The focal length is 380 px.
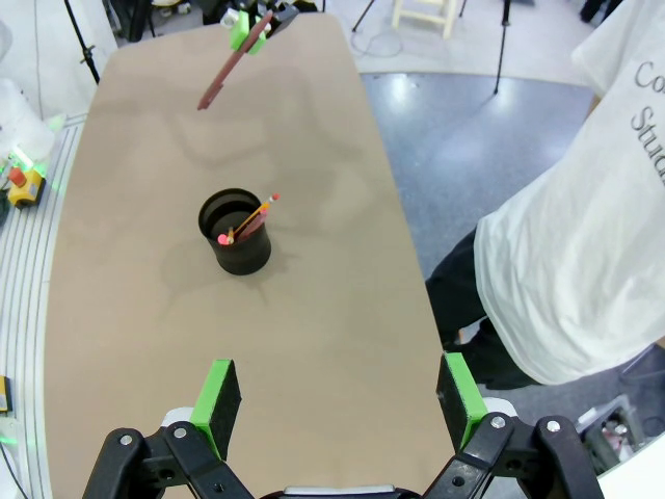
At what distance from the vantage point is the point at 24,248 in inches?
26.36

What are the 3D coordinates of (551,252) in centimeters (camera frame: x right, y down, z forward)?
(29.7, -0.8, 45.6)

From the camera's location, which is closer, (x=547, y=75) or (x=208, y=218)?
(x=208, y=218)

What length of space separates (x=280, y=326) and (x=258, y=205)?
6.45 inches

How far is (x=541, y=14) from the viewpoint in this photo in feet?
9.155

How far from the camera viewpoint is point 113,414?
16.91 inches

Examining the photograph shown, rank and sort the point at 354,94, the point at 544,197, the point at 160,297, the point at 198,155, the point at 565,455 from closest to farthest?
1. the point at 565,455
2. the point at 544,197
3. the point at 160,297
4. the point at 198,155
5. the point at 354,94

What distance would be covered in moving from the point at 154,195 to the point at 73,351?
287 millimetres

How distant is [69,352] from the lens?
0.459 metres

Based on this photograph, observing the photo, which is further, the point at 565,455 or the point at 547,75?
the point at 547,75

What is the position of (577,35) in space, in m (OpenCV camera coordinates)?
(2.398, -2.180, 2.685)

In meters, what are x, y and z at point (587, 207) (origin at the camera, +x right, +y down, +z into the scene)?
(0.311, -0.061, 0.385)

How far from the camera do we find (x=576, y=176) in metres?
0.403

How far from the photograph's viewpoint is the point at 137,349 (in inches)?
18.57

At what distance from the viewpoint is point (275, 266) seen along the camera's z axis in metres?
0.535

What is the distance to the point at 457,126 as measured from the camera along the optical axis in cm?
195.3

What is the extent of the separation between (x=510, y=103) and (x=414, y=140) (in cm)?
82.4

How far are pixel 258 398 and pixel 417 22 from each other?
287.9 centimetres

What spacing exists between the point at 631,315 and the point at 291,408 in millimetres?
452

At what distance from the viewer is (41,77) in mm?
911

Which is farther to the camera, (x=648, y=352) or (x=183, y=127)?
(x=648, y=352)

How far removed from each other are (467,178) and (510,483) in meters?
1.428

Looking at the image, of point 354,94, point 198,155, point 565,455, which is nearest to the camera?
point 565,455
